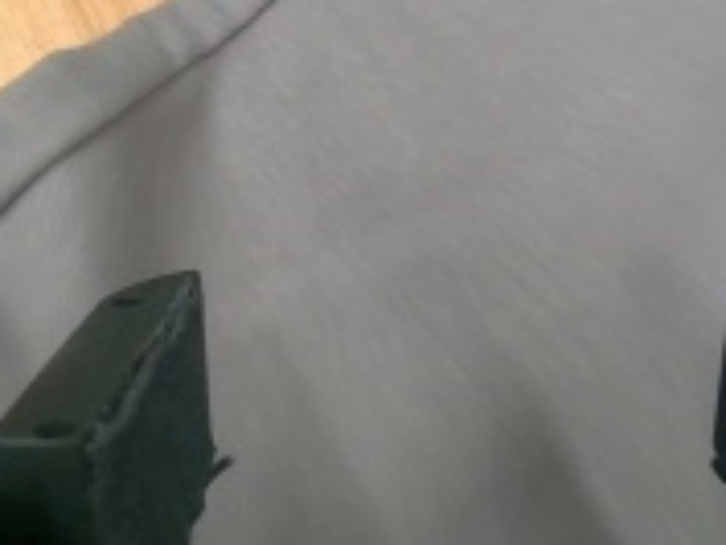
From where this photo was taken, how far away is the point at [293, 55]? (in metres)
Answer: 0.164m
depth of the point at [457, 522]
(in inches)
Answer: 5.5in
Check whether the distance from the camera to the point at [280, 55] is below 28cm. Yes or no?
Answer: yes
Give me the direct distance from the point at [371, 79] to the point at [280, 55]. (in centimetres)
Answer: 1.7cm
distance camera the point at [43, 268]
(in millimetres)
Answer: 150mm
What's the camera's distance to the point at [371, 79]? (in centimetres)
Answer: 16.3cm
